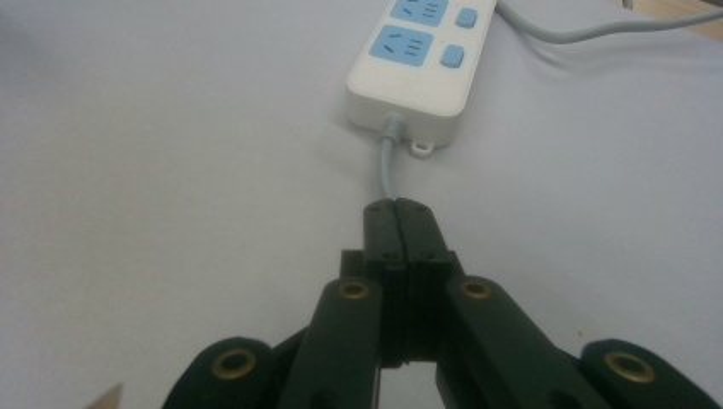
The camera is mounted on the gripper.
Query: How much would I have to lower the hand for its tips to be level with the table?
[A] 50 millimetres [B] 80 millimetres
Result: B
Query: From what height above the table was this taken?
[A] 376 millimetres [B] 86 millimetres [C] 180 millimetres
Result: C
